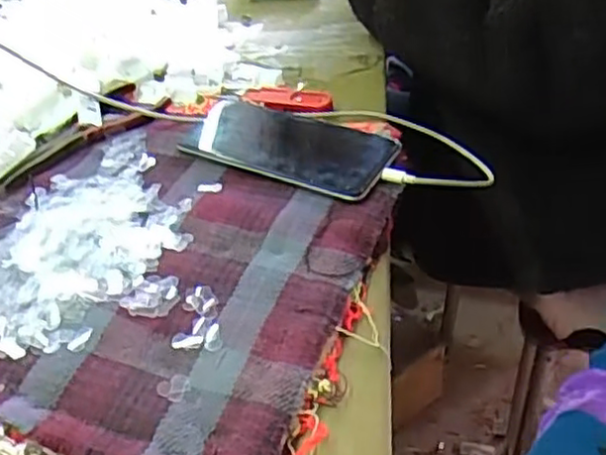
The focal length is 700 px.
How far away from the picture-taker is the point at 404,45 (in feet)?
2.124

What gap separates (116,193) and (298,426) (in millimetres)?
237

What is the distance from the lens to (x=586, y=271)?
0.751 metres

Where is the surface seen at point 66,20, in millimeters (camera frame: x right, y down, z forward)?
(-253, -222, 756)

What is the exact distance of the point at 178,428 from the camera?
14.16 inches

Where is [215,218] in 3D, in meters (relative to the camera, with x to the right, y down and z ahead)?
(-0.061, -0.006, 0.487)

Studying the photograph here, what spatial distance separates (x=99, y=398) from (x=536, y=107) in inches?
17.93

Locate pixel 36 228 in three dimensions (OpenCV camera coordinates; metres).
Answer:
(-0.179, 0.001, 0.473)

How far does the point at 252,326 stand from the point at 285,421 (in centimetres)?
6.7

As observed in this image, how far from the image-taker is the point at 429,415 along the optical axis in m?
1.257

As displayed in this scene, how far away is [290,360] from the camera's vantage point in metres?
0.387

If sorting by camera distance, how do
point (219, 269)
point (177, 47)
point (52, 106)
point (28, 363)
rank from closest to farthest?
point (28, 363) < point (219, 269) < point (52, 106) < point (177, 47)

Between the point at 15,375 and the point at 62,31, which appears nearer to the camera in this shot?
the point at 15,375

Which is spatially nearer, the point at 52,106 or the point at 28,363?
the point at 28,363

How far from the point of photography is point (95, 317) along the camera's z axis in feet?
1.379

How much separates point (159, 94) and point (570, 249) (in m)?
0.444

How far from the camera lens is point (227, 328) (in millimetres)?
409

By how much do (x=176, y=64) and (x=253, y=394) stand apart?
0.480m

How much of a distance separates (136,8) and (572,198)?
1.647 ft

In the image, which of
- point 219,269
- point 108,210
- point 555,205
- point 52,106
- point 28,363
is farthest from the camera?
point 555,205

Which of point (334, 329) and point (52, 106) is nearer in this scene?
point (334, 329)

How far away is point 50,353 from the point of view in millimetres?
404

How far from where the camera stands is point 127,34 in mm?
770
